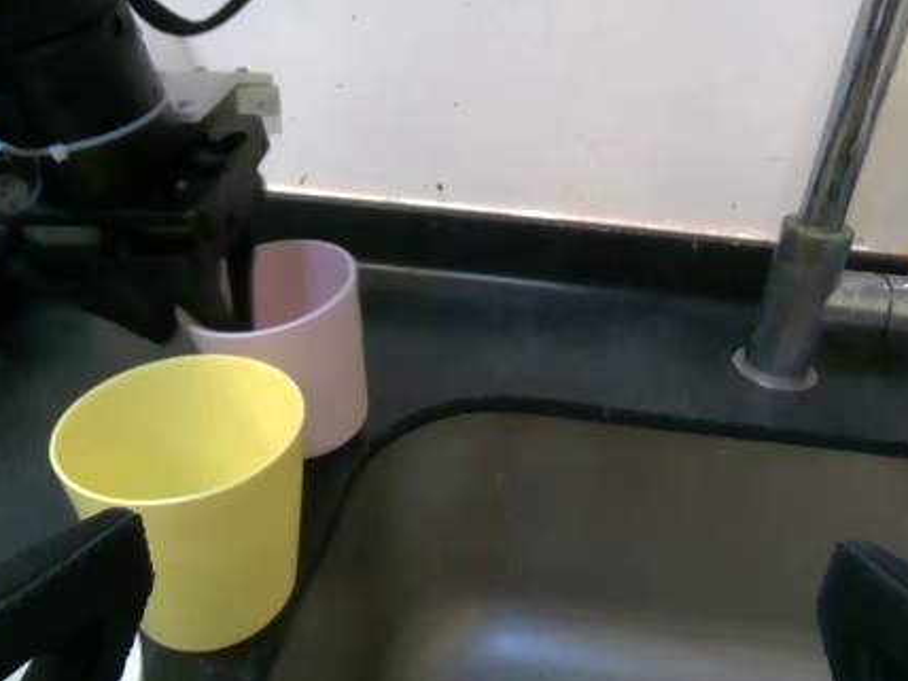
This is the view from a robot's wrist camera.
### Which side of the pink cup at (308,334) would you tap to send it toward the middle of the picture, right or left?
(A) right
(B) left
B

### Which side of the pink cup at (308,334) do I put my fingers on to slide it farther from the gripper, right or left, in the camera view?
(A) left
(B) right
B

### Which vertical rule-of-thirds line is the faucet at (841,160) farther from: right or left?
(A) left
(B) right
A

